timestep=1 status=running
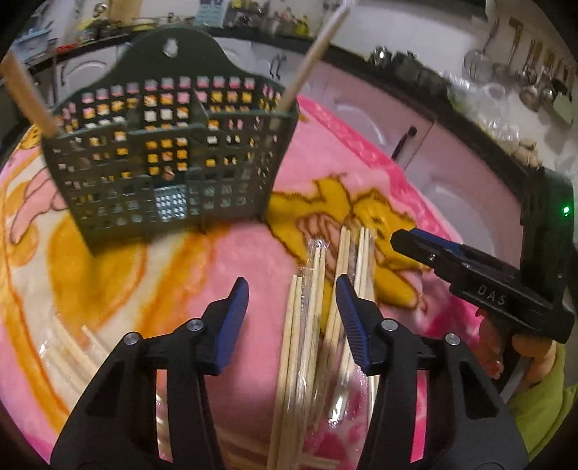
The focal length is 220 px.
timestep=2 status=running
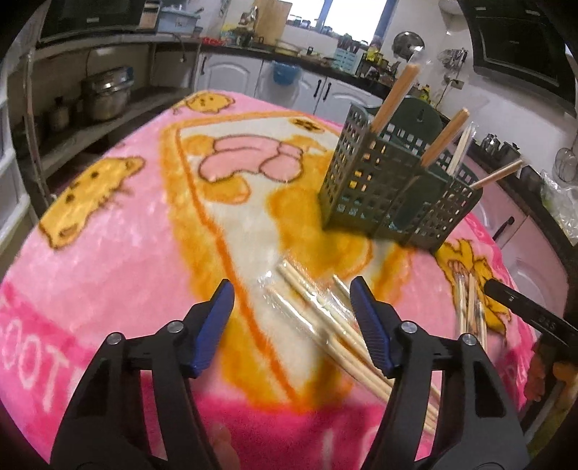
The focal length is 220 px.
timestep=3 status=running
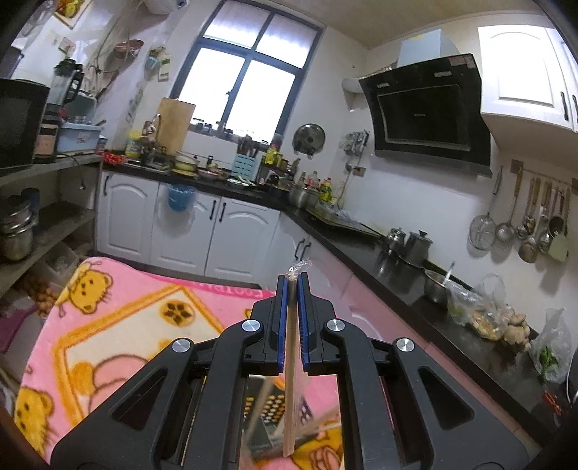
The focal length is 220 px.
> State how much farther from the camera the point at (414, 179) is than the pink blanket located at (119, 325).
33.9 inches
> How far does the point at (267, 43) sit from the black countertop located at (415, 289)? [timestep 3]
91.9 inches
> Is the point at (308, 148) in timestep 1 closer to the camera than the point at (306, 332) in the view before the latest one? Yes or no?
no
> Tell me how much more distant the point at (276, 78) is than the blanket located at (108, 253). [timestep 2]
38.1 inches
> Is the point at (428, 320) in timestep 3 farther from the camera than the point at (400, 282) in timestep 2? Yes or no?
yes
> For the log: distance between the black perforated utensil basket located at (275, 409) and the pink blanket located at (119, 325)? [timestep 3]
14.0 inches
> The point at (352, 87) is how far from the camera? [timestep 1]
20.7 inches
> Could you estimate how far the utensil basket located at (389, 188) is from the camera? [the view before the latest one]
7.8 inches
